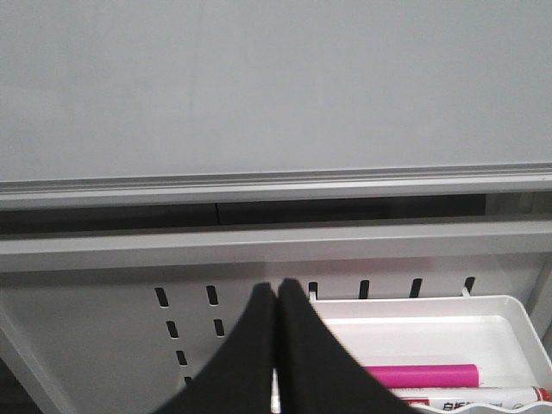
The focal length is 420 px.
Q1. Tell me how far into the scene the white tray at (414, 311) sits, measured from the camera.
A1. Close to 32.5 centimetres.

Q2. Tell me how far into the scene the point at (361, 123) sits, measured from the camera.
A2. Close to 23.5 centimetres.

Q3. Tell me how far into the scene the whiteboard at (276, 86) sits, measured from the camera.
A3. Close to 22.3 centimetres.

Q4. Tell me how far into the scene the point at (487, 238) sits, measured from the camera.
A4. Close to 27.9 centimetres.

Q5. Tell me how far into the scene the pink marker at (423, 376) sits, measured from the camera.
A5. Close to 28.5 centimetres.

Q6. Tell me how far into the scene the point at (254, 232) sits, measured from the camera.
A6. Close to 28.8 centimetres.

